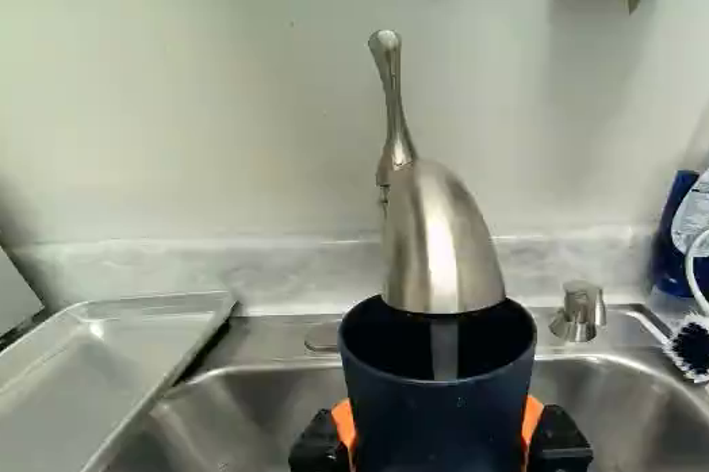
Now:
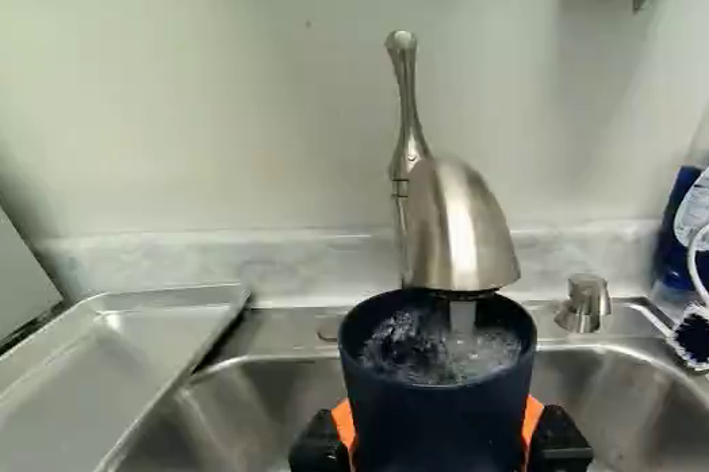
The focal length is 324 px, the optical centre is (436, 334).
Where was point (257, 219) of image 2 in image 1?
[243, 225]
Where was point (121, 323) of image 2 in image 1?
[104, 332]
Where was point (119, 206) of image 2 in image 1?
[101, 211]
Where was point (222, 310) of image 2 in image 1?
[207, 318]
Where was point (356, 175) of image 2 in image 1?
[345, 179]
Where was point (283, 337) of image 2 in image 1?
[269, 346]
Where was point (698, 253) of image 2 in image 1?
[696, 260]
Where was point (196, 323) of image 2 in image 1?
[181, 332]
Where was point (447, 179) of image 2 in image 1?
[427, 190]
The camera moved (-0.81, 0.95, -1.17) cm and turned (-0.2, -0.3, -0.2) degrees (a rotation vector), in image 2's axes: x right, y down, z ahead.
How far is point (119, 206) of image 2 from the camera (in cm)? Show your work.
In image 1: (101, 211)
Lens distortion: too large to triangulate
Depth ≈ 41.3 cm
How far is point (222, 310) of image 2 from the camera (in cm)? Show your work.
In image 1: (207, 318)
Lens distortion: small
With the camera's turn undone = (207, 318) rotated by (0.2, 0.3, 0.2) degrees = (210, 316)
Shift in x = 210 − 222 = -12 px
Pixels from centre = 210 − 436 = -226 px
Depth = (focal length × move right − pixels from centre × move ahead) ÷ shift = (324 × (-0.81) − (-226) × (-1.17)) ÷ (-12) = (-262.44 − 264.42) ÷ (-12) = -526.86 ÷ (-12) = 43.9 cm
